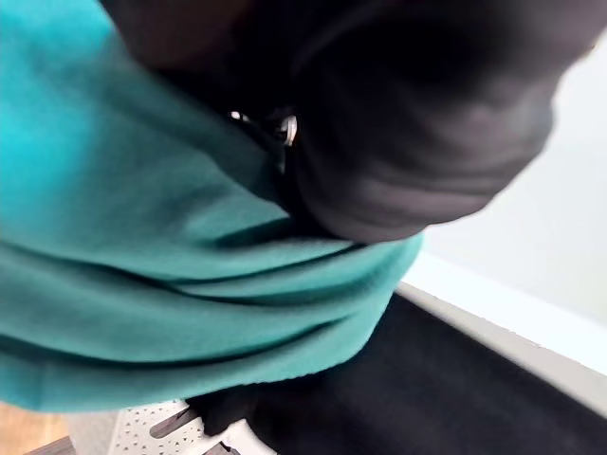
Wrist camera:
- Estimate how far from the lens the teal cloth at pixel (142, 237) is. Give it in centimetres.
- 7.1 centimetres
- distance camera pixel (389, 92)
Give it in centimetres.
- 5.3 centimetres
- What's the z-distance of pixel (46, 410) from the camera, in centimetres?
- 7.3 centimetres
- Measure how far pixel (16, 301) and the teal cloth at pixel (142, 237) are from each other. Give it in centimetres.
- 3.4 centimetres
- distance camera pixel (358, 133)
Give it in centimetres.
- 5.9 centimetres
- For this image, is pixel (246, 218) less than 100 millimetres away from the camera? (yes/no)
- yes
